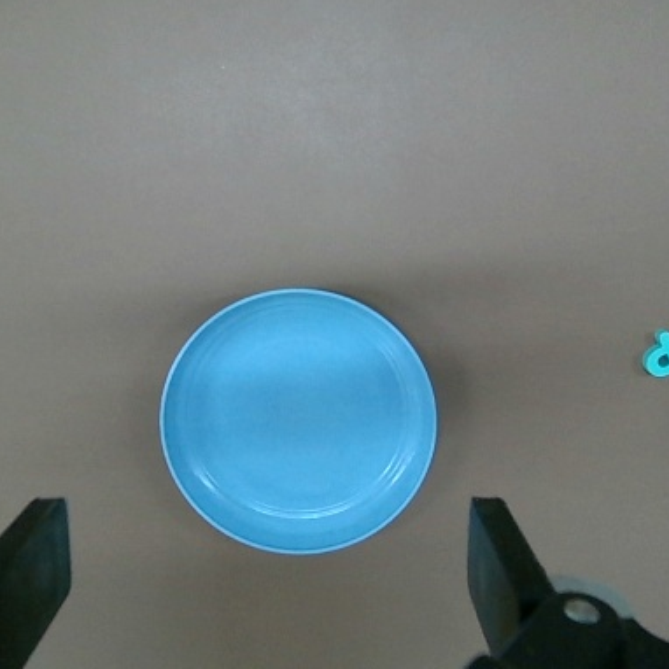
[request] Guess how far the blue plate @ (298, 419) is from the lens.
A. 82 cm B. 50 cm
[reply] B
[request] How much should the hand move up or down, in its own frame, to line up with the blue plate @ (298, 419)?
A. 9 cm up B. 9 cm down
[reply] B
